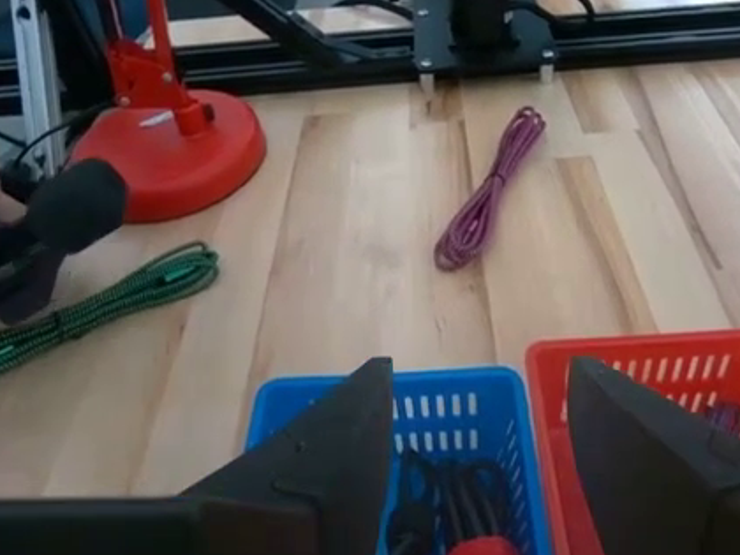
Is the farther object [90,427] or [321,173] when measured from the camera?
[321,173]

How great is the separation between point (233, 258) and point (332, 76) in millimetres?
224

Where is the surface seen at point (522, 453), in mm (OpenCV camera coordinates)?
(59, 68, 214)

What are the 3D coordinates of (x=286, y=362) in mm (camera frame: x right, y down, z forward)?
(-46, 48, 329)

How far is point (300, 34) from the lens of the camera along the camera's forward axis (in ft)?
1.653

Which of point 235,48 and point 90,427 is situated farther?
point 235,48

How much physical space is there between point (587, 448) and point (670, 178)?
0.362 m

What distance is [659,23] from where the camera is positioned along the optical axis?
0.520 m

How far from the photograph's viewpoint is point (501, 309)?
0.332 m

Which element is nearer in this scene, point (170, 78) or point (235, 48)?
point (170, 78)

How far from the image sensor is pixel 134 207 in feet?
1.403

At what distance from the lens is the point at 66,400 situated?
0.334 metres

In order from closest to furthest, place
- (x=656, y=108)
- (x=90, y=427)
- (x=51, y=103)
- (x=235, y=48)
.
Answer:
(x=90, y=427) → (x=656, y=108) → (x=51, y=103) → (x=235, y=48)

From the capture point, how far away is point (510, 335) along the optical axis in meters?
0.318

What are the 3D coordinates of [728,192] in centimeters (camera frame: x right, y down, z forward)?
(24.9, -5.9, 37.2)

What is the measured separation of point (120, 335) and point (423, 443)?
0.204 meters

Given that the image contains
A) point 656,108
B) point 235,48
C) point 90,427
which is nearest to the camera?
point 90,427

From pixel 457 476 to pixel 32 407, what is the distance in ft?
0.795

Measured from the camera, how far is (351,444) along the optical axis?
0.230 feet

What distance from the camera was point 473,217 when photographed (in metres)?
0.374

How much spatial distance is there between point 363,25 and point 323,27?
4.6cm

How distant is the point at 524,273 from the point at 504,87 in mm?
227

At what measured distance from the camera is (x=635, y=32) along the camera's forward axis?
0.523 metres
